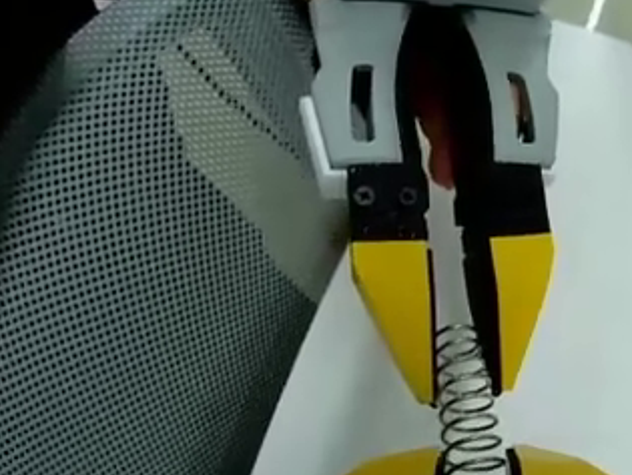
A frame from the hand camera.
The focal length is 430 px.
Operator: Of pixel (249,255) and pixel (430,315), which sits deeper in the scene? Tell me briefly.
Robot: Pixel (249,255), I'd say.
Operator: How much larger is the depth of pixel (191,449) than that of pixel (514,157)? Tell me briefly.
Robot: 9.5 centimeters behind.
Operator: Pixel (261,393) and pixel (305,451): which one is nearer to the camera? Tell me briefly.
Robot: Pixel (305,451), by the look of it.
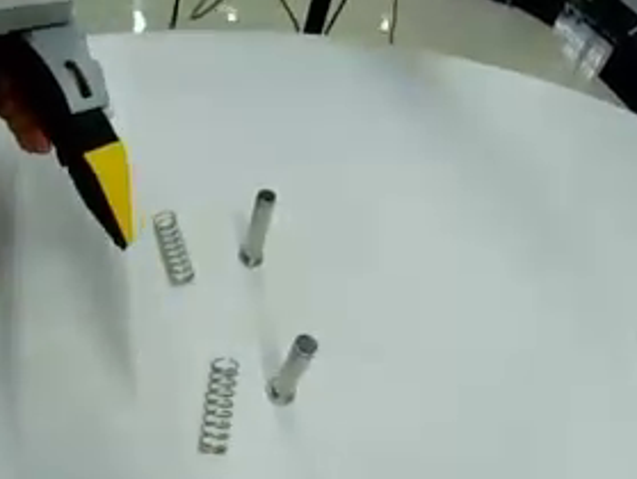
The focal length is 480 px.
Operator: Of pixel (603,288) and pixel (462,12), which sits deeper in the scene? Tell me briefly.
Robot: Pixel (462,12), I'd say.
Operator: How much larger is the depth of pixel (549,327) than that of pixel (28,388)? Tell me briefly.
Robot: 14.4 centimeters behind.
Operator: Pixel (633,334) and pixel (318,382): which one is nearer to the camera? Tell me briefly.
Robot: Pixel (318,382), by the look of it.
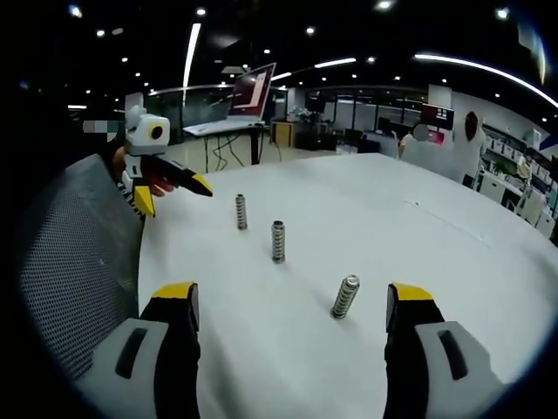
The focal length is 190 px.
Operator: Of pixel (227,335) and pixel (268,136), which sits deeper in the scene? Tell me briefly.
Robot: Pixel (268,136), I'd say.
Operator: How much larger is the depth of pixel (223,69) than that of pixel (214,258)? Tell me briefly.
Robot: 374.3 centimeters behind.
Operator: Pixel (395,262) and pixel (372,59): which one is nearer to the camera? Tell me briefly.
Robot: Pixel (395,262), by the look of it.
